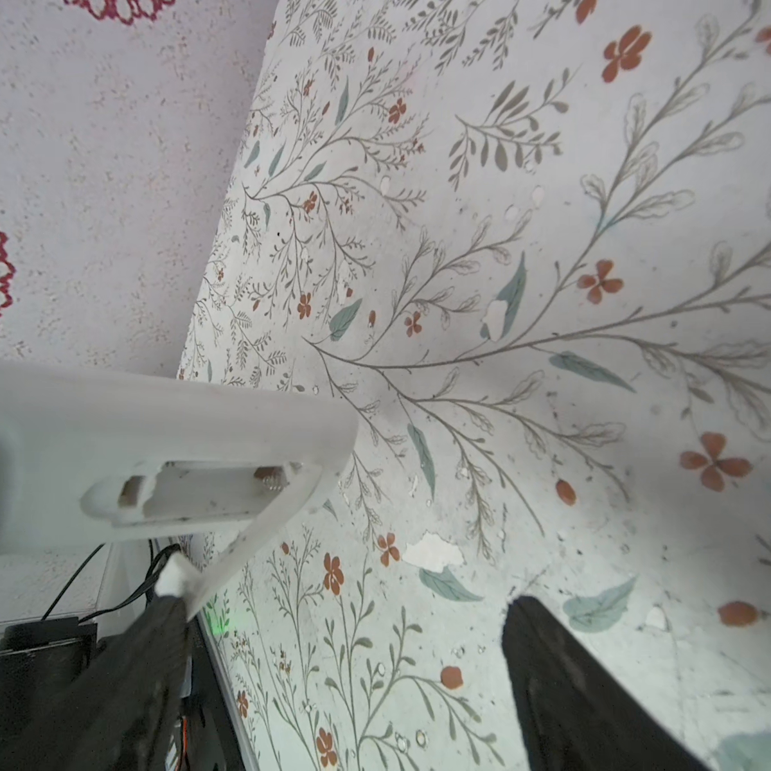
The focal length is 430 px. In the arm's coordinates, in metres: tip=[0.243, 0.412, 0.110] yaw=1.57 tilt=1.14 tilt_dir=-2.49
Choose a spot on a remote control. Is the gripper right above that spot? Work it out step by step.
Remote control: pixel (70, 427)
Spot straight below the gripper: (553, 589)
Gap right in the picture ≈ -0.026 m
Gap up in the picture ≈ 0.038 m
Picture right, in the arm's axes = (cos(yaw), sin(yaw)) = (cos(1.57), sin(1.57)) = (0.001, 1.000)
Picture up, in the arm's axes = (-sin(yaw), cos(yaw)) = (-1.000, 0.001)
Move = gap right × picture right + gap up × picture up = -0.026 × (0.001, 1.000) + 0.038 × (-1.000, 0.001) = (-0.038, -0.026) m
Goal = tip + move = (0.243, 0.412) + (-0.038, -0.026) = (0.205, 0.386) m
Length of the move = √((-0.038)² + (-0.026)²) = 0.046 m
Lined up (within 0.02 m)? 0.046 ≥ 0.02, so no
